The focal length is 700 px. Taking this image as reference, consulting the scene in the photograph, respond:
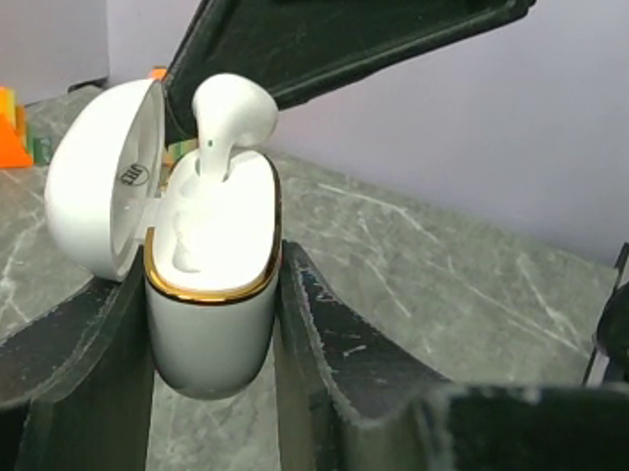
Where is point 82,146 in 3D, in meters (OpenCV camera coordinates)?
(-0.038, -0.014, 0.109)

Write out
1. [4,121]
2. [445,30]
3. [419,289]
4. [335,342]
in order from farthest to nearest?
[4,121] > [419,289] > [445,30] > [335,342]

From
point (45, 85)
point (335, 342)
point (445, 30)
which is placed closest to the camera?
point (335, 342)

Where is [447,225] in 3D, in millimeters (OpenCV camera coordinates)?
(136, -11, 734)

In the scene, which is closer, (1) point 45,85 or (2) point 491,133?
(2) point 491,133

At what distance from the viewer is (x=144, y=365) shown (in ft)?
0.38

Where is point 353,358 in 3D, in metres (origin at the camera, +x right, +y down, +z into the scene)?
(0.005, 0.015, 0.087)

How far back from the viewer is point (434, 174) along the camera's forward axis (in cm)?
79.9

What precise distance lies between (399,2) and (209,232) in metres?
0.07

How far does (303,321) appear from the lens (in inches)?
3.89

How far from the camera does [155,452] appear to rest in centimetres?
45.5

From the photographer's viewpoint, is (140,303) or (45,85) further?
(45,85)

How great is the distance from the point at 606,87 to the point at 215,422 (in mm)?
475

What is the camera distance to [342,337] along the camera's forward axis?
0.307ft

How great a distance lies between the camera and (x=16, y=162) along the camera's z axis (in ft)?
2.39

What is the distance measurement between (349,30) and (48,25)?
32.61 inches

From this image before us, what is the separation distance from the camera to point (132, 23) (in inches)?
36.23

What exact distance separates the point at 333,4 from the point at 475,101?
24.22 inches

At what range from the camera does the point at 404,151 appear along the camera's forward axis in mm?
805

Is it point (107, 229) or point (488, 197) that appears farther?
point (488, 197)

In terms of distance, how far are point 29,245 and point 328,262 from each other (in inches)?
10.90

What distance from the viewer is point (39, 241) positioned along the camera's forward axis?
0.63 m

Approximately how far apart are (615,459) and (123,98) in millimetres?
108
